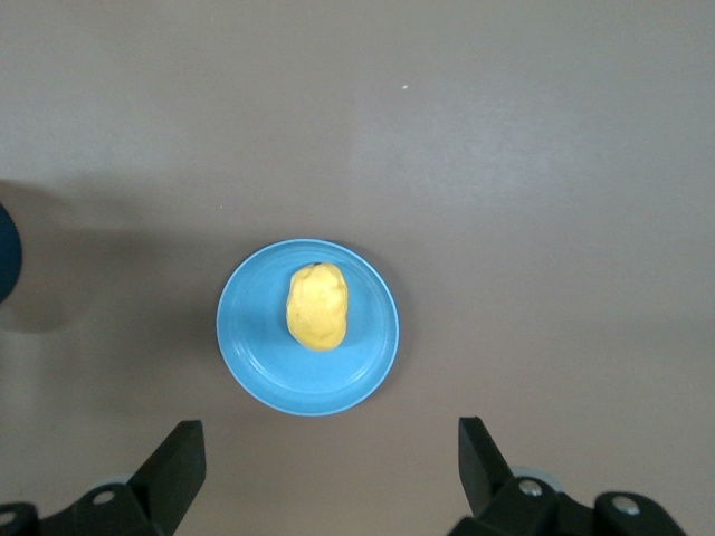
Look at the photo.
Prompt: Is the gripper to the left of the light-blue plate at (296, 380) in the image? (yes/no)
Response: No

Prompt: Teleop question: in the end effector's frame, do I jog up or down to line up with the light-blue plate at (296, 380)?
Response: Down

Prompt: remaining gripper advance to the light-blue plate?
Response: 315 millimetres

